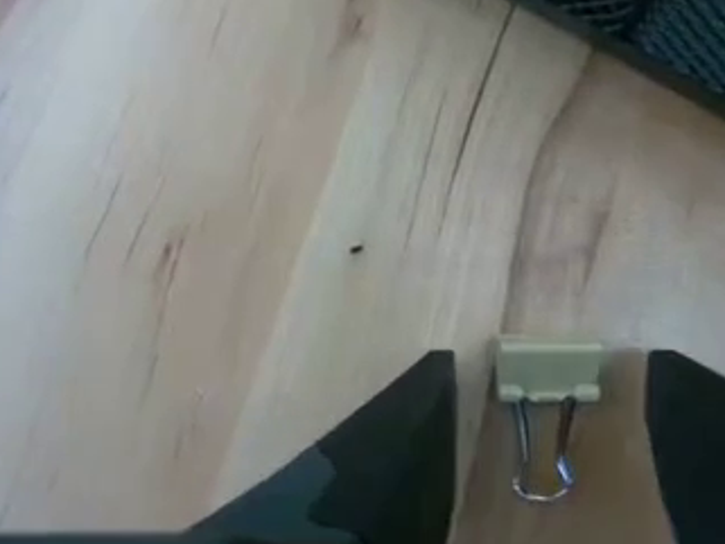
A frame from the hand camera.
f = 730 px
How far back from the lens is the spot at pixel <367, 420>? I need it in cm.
8.2cm
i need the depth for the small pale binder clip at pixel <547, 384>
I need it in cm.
10.9cm
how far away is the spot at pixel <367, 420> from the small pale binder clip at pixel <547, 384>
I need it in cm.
3.8cm
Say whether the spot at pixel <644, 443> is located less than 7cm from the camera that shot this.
No
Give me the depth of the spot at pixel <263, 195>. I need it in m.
0.118m
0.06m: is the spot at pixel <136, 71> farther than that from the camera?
Yes
